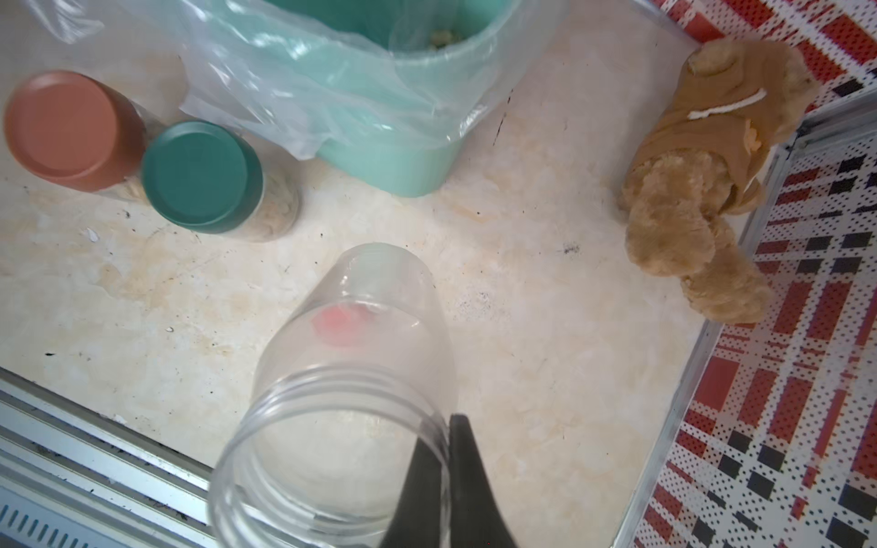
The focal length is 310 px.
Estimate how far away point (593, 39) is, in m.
0.40
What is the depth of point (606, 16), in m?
0.40
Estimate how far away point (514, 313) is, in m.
0.38
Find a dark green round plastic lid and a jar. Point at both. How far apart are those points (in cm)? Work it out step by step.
Dark green round plastic lid: at (202, 168), depth: about 24.6 cm
Jar: at (77, 132), depth: about 23.7 cm
Difference in the image plane: about 9.3 cm
Depth difference = 24.6 - 23.7 = 0.9 cm
Straight-line distance = sqrt(difference in the image plane^2 + depth difference^2) = sqrt(9.3^2 + 0.9^2) = 9.3 cm
